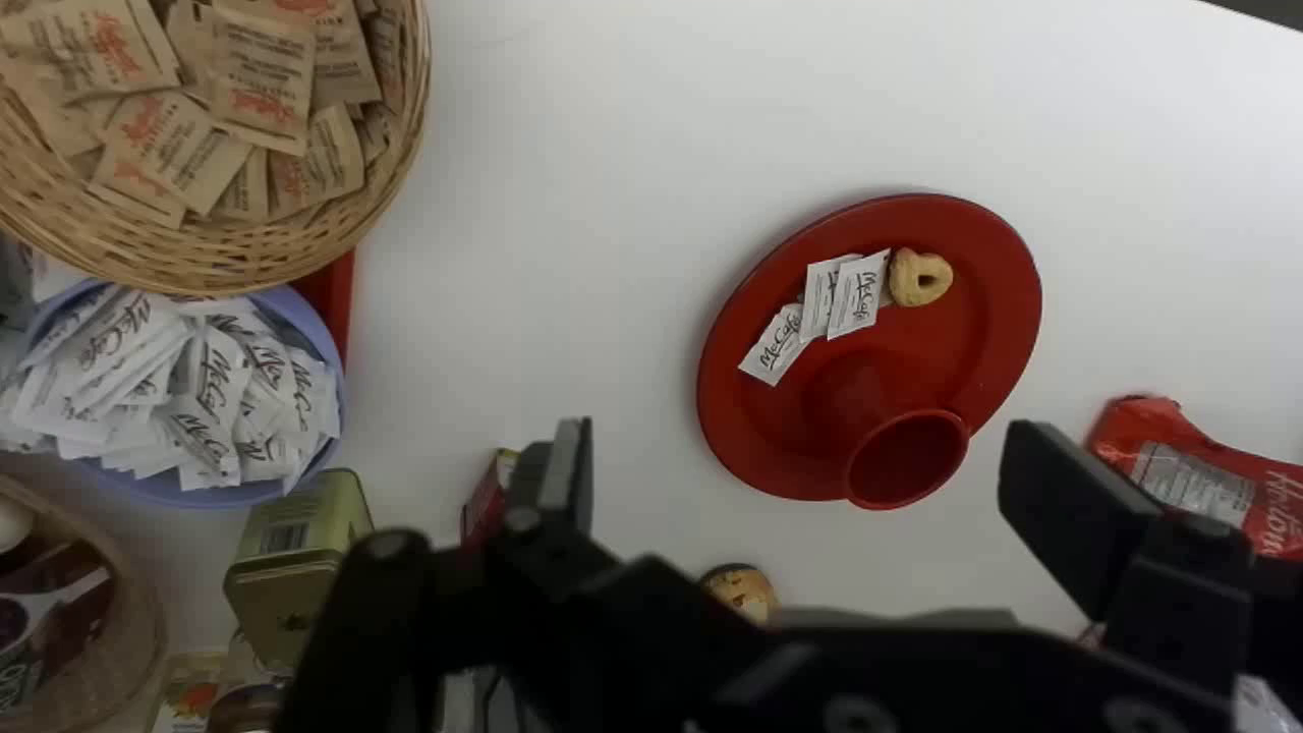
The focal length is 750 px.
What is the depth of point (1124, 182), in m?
0.508
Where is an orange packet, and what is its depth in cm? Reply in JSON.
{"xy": [1201, 484], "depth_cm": 59.9}
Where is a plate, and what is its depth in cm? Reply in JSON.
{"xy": [994, 291], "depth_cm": 52.9}
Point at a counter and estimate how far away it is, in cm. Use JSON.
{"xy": [551, 204], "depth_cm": 44.5}
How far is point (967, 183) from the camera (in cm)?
48.7
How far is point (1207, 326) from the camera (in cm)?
59.1
